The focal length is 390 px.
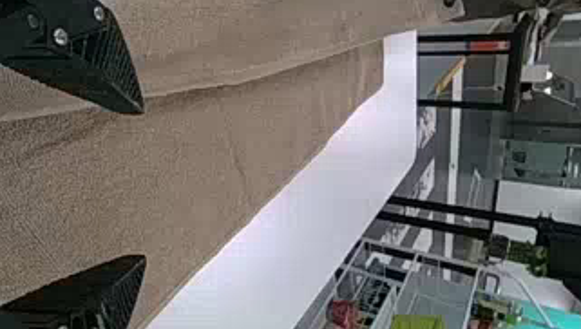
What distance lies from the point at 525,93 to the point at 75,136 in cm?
201.4

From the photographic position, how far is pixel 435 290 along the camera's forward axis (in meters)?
2.094

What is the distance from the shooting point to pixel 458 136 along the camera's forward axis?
6054 millimetres

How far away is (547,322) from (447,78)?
355.3 centimetres

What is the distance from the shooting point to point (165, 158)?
332mm

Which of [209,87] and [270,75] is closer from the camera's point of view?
[209,87]

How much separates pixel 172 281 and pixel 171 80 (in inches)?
7.02

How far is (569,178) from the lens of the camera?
9.790m

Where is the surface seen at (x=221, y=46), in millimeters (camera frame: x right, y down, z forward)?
(-64, -109, 366)

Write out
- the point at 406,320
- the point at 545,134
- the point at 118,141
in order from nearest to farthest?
the point at 118,141, the point at 406,320, the point at 545,134

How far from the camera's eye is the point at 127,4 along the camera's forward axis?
285 millimetres

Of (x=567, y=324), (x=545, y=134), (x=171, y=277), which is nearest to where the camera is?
(x=171, y=277)

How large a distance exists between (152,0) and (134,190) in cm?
14.7

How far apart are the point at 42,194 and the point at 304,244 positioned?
367 millimetres

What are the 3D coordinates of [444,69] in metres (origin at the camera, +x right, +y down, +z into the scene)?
(1.782, -1.099, 4.610)

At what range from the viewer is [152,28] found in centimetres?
30.5

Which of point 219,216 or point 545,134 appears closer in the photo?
point 219,216

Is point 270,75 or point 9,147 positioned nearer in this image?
point 9,147

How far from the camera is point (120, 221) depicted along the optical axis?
301 millimetres

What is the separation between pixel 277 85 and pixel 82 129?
0.774 ft

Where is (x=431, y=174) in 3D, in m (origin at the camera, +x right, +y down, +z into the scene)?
(1.757, 0.128, 4.904)

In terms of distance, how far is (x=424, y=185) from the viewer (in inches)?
184.40

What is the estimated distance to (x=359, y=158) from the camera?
2.245 feet
